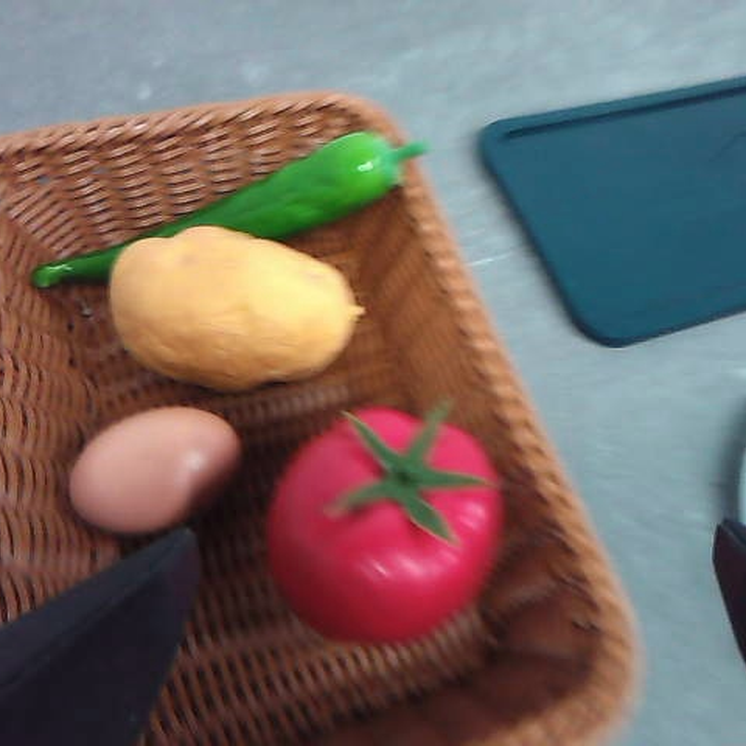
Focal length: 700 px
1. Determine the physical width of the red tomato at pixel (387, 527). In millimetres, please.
The width of the red tomato at pixel (387, 527) is 77 mm.
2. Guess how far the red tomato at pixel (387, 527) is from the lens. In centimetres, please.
The estimated depth of the red tomato at pixel (387, 527) from the camera is 22.1 cm.
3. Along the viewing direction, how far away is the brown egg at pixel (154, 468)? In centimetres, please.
Seen from the camera, the brown egg at pixel (154, 468) lies at a depth of 25.4 cm.
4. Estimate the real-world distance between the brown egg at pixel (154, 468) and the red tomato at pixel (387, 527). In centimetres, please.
The brown egg at pixel (154, 468) and the red tomato at pixel (387, 527) are 9.4 cm apart.
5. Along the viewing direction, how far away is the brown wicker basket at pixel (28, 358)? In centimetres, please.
In this image, the depth of the brown wicker basket at pixel (28, 358) is roughly 27.7 cm.
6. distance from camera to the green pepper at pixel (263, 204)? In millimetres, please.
In camera coordinates, the green pepper at pixel (263, 204) has a depth of 316 mm.
